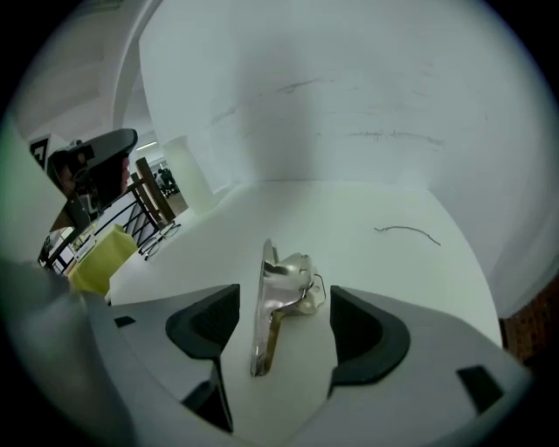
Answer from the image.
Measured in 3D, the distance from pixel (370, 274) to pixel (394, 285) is 3.7 cm.
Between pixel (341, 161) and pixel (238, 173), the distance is 42.4 cm.
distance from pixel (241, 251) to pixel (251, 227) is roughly 6.8 cm
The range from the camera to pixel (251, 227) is 29.1 cm.
